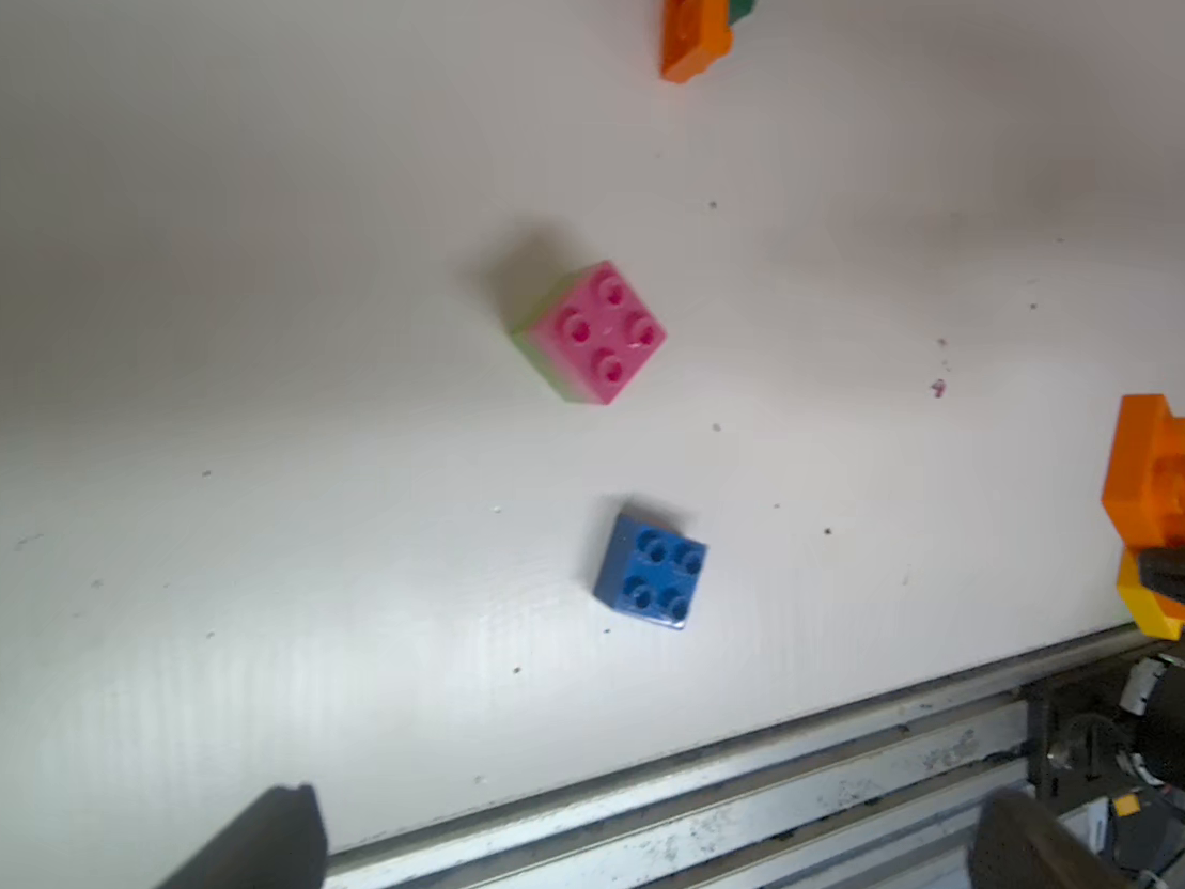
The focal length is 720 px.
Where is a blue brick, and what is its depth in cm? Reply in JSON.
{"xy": [654, 563], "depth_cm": 25.5}
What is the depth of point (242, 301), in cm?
21.2
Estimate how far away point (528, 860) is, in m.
0.261
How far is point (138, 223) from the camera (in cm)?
20.0
